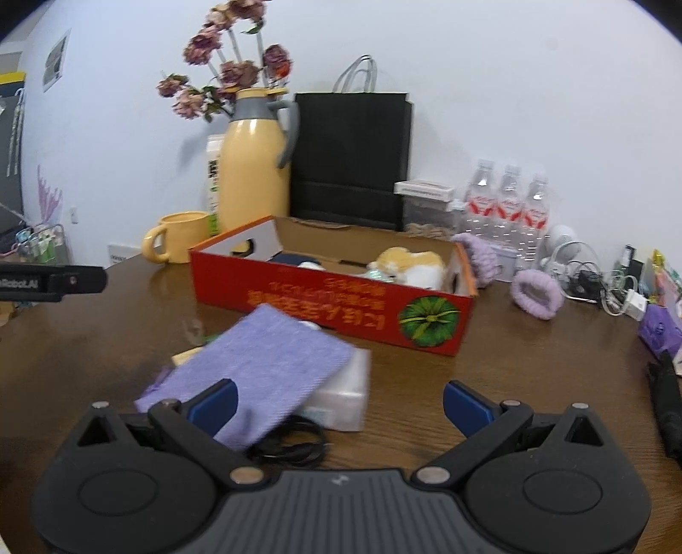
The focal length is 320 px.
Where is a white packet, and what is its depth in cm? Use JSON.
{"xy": [345, 392], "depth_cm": 20.6}
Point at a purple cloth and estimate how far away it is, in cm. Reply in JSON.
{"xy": [256, 367], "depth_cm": 21.4}
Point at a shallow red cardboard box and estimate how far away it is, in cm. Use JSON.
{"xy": [324, 298], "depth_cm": 32.4}
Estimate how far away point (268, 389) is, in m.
0.197
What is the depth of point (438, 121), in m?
0.581
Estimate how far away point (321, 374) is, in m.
0.206
